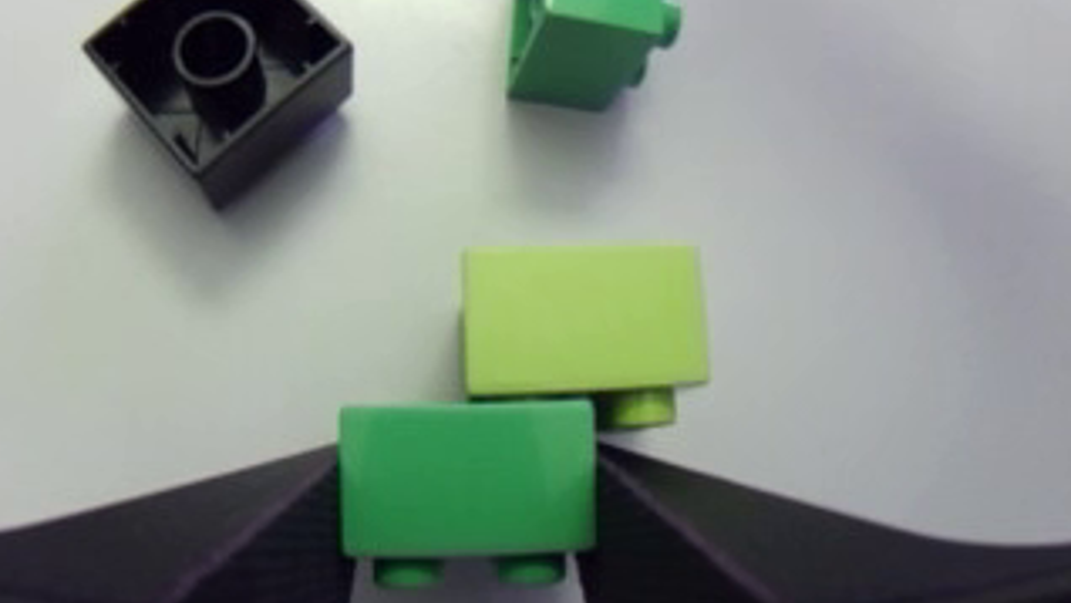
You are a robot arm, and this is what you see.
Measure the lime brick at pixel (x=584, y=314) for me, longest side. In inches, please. 1.2 in.
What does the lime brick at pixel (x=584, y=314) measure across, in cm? 1.9 cm.
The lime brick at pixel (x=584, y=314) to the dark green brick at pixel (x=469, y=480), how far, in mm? 25 mm.
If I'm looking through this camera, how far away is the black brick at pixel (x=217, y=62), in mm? 119 mm.
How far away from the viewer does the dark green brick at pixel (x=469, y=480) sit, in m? 0.089 m.
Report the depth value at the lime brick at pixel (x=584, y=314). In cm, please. 9.4 cm.
